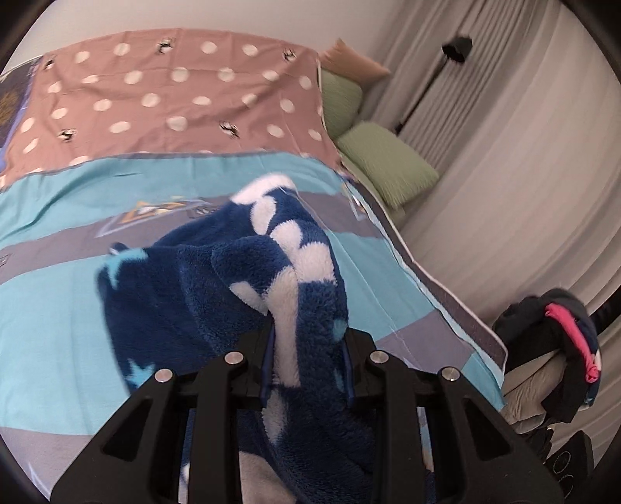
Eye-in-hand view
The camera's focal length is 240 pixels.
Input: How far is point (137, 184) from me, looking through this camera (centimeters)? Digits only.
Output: 46.9
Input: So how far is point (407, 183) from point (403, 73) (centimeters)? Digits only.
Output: 72.0
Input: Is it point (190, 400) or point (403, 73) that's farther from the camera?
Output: point (403, 73)
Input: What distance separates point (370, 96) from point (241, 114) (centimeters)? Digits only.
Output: 87.4
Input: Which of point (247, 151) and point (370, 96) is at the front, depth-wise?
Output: point (247, 151)
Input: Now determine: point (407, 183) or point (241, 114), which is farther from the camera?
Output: point (407, 183)
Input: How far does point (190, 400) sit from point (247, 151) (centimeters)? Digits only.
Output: 77.2
